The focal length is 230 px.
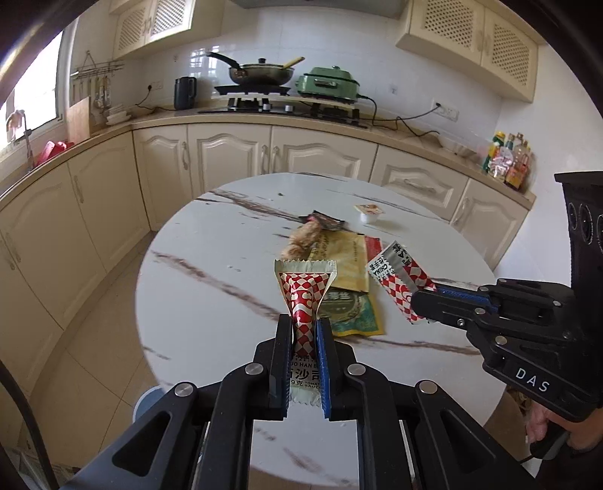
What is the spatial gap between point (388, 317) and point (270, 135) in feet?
2.84

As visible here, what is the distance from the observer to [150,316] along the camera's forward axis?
0.739ft

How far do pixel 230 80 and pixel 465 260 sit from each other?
63.60 inches

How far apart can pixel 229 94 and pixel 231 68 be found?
147 mm

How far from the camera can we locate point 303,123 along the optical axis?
2.677ft

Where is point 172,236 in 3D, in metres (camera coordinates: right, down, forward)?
(-0.206, -0.041, 0.332)

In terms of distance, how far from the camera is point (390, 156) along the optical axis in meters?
0.84

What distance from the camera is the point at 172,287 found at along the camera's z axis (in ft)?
0.85

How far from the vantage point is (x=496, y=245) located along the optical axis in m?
0.96

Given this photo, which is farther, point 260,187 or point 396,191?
point 396,191

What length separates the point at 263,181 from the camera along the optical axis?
1.700 feet

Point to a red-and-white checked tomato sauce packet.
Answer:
[303, 290]

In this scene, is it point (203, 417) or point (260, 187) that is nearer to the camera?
point (203, 417)

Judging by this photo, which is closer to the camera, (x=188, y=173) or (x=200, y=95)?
(x=188, y=173)

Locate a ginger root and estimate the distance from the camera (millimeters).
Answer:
(303, 241), 314 millimeters

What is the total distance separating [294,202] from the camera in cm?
45.3

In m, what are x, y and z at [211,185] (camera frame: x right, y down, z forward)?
(-0.460, -0.378, 1.071)

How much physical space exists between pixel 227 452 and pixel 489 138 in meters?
1.81

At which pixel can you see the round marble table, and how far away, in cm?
(211,301), 25.6 cm

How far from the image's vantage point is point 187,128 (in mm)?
889
